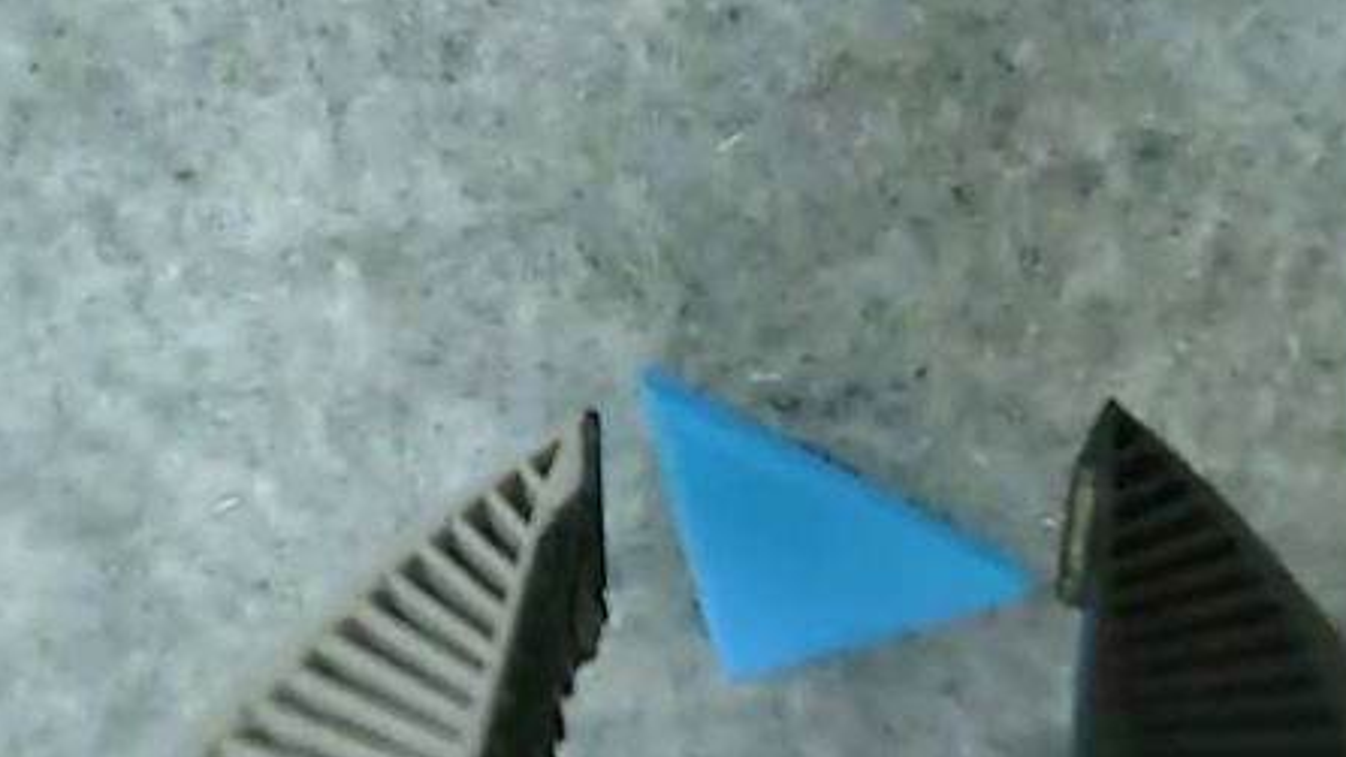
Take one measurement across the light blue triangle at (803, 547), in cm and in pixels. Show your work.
Actual size ≈ 2.3 cm
Edge pixels: (736, 676), (845, 470)
Size in pixels = √((845 − 736)² + (676 − 470)²) = 233 px
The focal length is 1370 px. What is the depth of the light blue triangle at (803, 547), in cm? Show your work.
Depth = focal length × actual size / size in pixels = 1370 × 2.3 / 233 = 13.5 cm
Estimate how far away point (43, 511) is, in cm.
13.8
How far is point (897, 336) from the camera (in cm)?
14.6
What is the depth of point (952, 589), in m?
0.138
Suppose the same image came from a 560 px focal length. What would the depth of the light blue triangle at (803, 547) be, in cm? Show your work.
Depth = focal length × actual size / size in pixels = 560 × 2.3 / 233 = 5.5 cm
